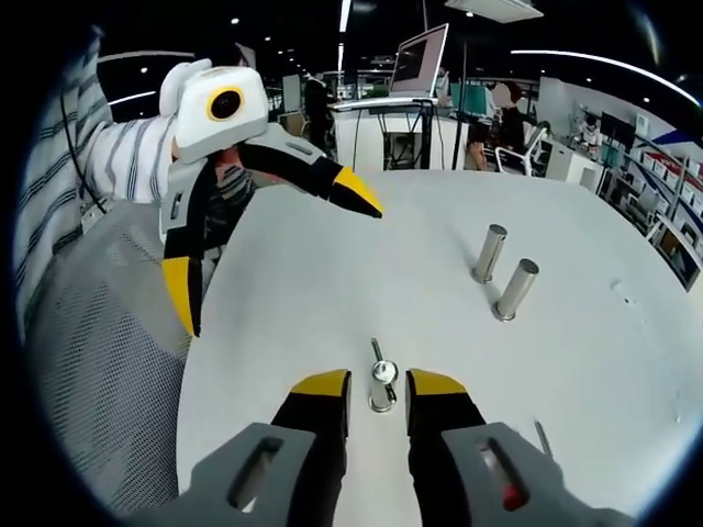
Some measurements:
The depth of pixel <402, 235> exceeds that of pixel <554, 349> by 14.2 cm.
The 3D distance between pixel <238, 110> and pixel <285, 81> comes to 532.4 cm.
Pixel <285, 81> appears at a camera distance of 347.8 cm.
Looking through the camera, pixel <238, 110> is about 11.9 cm away.
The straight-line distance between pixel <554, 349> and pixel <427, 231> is 22.4 cm.
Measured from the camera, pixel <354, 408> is 14.7 cm away.
